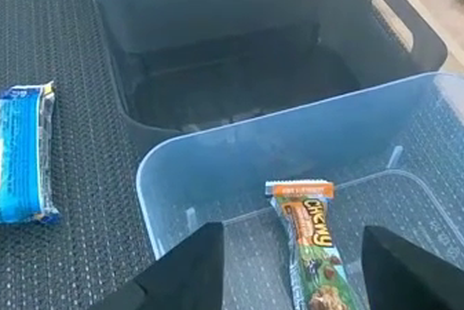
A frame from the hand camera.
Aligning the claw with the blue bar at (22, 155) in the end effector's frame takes 16.1 cm to the left and 3.3 cm down.
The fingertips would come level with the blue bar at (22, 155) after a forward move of 17.8 cm.
